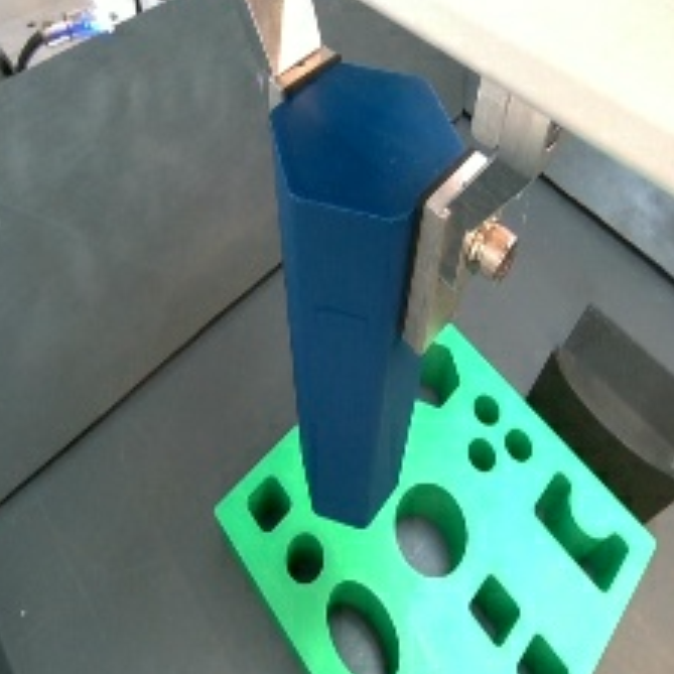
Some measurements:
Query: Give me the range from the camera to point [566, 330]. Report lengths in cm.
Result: ~49.3 centimetres
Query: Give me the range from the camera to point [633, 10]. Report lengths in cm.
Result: ~6.9 centimetres
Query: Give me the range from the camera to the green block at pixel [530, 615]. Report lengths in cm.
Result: ~31.6 centimetres
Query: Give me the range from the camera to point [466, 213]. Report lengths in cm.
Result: ~11.3 centimetres
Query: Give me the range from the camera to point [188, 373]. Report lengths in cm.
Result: ~44.5 centimetres
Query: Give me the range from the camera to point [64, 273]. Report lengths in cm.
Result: ~38.8 centimetres
